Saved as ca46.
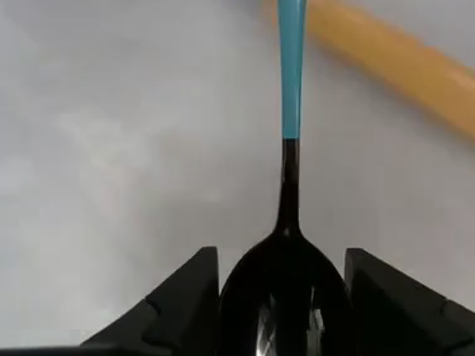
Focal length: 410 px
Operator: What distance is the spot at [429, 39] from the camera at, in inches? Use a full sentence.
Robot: Along the camera's viewing axis, the spot at [429, 39] is 5.6 inches out.
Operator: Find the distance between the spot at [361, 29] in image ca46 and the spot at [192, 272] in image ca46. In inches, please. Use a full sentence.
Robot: The distance separating the spot at [361, 29] in image ca46 and the spot at [192, 272] in image ca46 is roughly 4.1 inches.
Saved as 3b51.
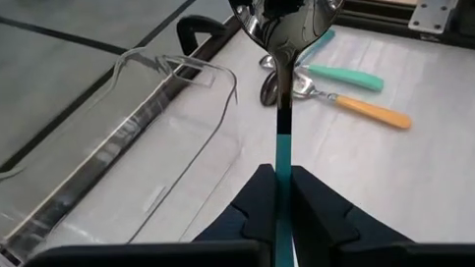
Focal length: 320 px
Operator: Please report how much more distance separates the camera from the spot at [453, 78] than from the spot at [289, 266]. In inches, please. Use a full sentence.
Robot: Along the viewing axis, the spot at [453, 78] lies beyond the spot at [289, 266] by 13.4 inches.
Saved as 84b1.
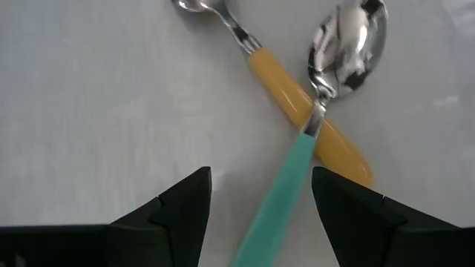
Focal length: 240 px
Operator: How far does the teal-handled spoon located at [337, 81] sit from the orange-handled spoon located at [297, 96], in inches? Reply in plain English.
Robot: Straight-line distance, the orange-handled spoon located at [297, 96] to the teal-handled spoon located at [337, 81]: 1.0 inches.
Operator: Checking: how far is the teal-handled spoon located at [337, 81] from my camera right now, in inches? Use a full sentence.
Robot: The teal-handled spoon located at [337, 81] lies at roughly 5.5 inches from the camera.
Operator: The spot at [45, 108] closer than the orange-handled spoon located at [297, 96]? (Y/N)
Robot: N.
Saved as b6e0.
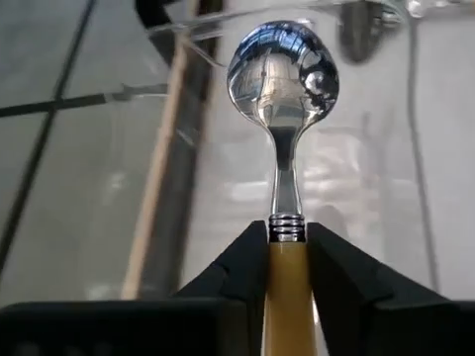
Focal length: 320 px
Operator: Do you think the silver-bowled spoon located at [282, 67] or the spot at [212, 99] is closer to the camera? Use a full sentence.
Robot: Between the silver-bowled spoon located at [282, 67] and the spot at [212, 99], the one more in the foreground is the silver-bowled spoon located at [282, 67].
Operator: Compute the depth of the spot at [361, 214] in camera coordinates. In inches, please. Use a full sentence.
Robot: The z-distance from the camera to the spot at [361, 214] is 8.7 inches.
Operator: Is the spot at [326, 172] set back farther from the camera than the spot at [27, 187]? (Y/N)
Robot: N.
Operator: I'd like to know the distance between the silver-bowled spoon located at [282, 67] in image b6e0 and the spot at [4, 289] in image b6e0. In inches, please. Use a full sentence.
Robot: The actual distance between the silver-bowled spoon located at [282, 67] in image b6e0 and the spot at [4, 289] in image b6e0 is close to 61.8 inches.
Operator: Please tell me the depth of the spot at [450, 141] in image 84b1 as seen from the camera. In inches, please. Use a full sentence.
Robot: Relative to the camera, the spot at [450, 141] in image 84b1 sits at a depth of 5.8 inches.
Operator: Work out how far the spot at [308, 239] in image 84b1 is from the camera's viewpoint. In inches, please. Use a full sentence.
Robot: The spot at [308, 239] in image 84b1 has a depth from the camera of 5.5 inches.
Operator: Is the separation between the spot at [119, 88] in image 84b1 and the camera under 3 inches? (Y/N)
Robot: N.
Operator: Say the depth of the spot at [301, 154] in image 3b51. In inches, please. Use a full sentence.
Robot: The distance between the lens and the spot at [301, 154] in image 3b51 is 15.8 inches.
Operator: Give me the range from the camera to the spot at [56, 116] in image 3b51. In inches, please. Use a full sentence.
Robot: Measured from the camera, the spot at [56, 116] in image 3b51 is 68.4 inches away.
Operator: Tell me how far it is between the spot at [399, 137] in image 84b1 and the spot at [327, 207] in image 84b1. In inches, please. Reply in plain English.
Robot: Straight-line distance, the spot at [399, 137] in image 84b1 to the spot at [327, 207] in image 84b1: 3.7 inches.
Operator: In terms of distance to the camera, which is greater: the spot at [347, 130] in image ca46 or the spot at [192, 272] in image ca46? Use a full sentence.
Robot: For the spot at [347, 130] in image ca46 versus the spot at [192, 272] in image ca46, the deeper object is the spot at [347, 130] in image ca46.
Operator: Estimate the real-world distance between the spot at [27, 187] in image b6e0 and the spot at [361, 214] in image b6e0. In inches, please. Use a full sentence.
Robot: A straight line from the spot at [27, 187] in image b6e0 to the spot at [361, 214] in image b6e0 would be 63.8 inches long.
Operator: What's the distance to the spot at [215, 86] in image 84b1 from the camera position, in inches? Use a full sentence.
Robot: The depth of the spot at [215, 86] in image 84b1 is 6.6 inches.
